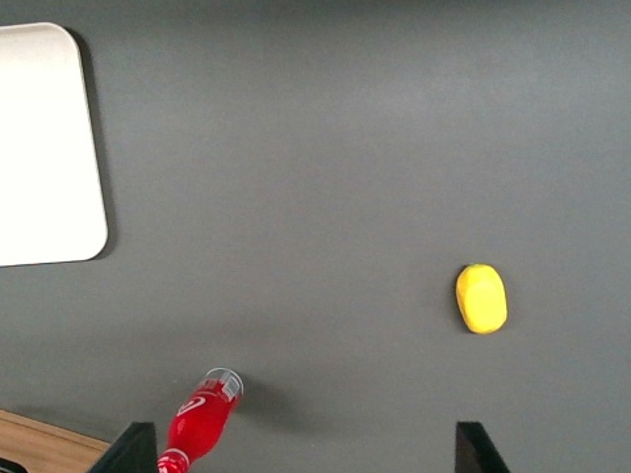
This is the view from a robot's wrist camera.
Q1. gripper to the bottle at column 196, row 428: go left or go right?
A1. left

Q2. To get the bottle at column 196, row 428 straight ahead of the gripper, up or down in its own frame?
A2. down

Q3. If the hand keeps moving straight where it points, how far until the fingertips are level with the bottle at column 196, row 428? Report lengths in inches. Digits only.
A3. 13.4

